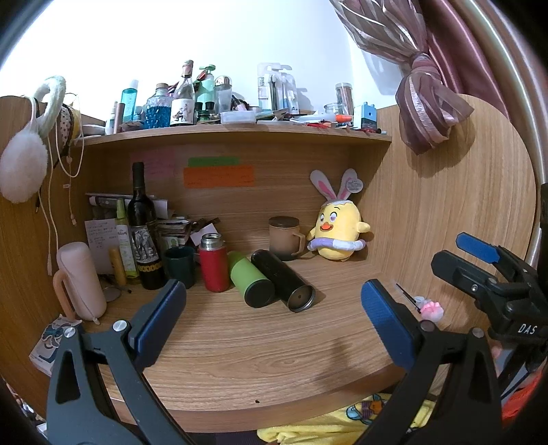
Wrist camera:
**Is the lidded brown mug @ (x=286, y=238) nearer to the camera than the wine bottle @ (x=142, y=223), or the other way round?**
the wine bottle

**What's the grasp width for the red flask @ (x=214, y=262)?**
6.1 centimeters

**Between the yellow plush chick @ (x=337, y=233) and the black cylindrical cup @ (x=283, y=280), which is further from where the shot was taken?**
the yellow plush chick

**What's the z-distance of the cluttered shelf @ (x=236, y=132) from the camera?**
38.4 centimeters

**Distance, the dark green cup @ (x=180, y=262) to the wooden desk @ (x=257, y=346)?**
24.1 centimeters

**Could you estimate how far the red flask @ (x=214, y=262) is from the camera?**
42.6 centimeters

